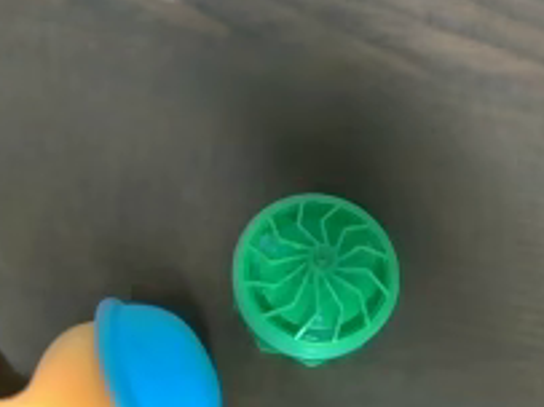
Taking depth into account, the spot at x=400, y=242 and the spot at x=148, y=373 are 4.3 inches apart.
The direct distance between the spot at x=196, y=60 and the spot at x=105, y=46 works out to 1.3 inches.
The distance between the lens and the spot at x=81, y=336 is 9.8 inches.
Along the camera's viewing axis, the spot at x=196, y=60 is 12.5 inches out.
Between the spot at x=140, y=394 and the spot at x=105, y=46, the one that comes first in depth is the spot at x=140, y=394.
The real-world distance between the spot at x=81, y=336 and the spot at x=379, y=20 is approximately 6.4 inches.
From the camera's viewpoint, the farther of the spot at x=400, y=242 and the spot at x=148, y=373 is the spot at x=400, y=242.
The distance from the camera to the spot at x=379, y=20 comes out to 13.0 inches.
